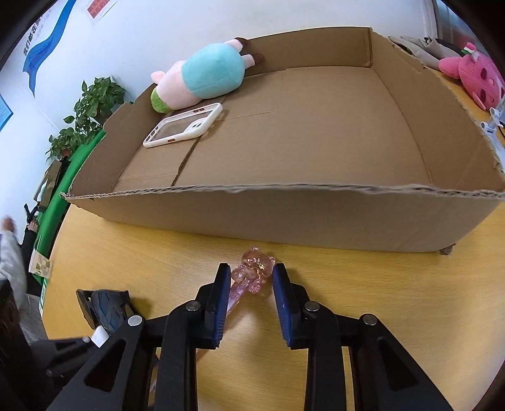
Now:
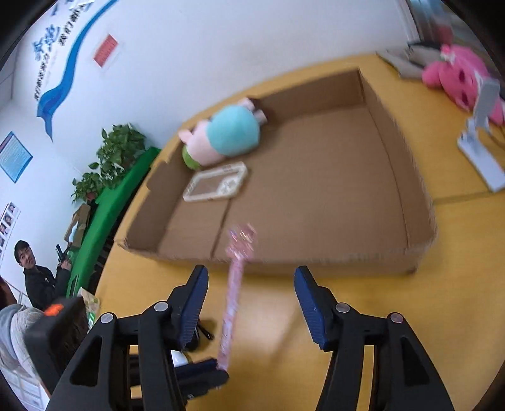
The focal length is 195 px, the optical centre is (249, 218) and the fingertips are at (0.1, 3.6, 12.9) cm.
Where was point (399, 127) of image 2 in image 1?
[426, 71]
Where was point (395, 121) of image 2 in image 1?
[419, 68]
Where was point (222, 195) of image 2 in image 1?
[185, 135]
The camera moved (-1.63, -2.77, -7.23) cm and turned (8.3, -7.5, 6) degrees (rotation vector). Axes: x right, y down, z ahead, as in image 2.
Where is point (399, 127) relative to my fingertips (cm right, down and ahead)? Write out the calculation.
Match in image 1: (426, 71)
Lens distortion: too large to triangulate
Depth ≈ 14.4 cm
Right of the camera ≈ 15.9 cm
Down from the camera ≈ -9.6 cm
Offset = (right, down, depth) - fingertips = (15.9, -9.6, 14.4) - (0.1, 3.6, 12.9) = (15.8, -13.2, 1.5) cm
If I closed now, would that point be between the fingertips? no
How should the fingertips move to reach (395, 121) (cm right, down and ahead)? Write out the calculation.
Match in image 1: (419, 68)
Lens distortion: too large to triangulate
Depth ≈ 14.9 cm
Right of the camera ≈ 16.1 cm
Down from the camera ≈ -10.6 cm
Offset = (right, down, depth) - fingertips = (16.1, -10.6, 14.9) - (0.1, 3.6, 12.9) = (16.0, -14.2, 2.0) cm
If I closed now, would that point be between the fingertips? no
